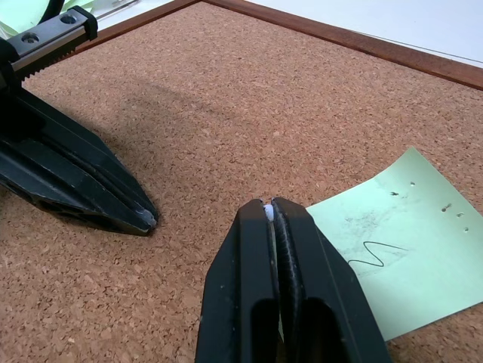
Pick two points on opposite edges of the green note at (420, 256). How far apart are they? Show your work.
True size ~ 5.4 cm
Endpoints: (373, 177), (453, 312)
Size in pixels = sqrt((453 - 373)**2 + (312 - 177)**2) = 157 px
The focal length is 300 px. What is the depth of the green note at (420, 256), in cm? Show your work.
Depth = focal length * true size / size in pixels = 300 * 5.4 / 157 = 10.3 cm
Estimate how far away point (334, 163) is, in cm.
13.2
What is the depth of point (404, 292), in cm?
9.3
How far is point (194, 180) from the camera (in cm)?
13.3
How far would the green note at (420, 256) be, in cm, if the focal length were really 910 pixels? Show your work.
Depth = focal length * true size / size in pixels = 910 * 5.4 / 157 = 31.3 cm
